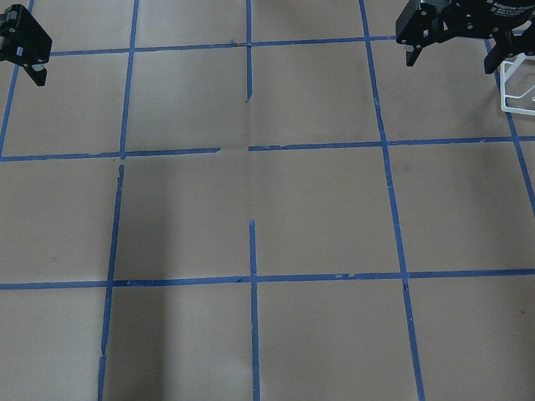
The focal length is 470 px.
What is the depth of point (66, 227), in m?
0.836
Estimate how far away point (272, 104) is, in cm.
91.9
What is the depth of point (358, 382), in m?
0.714
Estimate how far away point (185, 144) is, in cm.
89.6
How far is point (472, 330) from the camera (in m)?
0.737
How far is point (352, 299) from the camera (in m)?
0.766
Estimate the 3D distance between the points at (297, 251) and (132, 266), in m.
0.280
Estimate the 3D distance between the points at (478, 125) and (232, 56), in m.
0.488
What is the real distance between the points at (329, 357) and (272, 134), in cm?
39.7
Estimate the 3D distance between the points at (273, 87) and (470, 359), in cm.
57.2
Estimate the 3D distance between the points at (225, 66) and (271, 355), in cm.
54.5
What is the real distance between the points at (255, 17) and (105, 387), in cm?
74.8
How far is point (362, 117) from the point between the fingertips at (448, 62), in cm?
33.6
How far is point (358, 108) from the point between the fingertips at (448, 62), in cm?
34.4
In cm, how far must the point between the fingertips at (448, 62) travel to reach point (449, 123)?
34.8
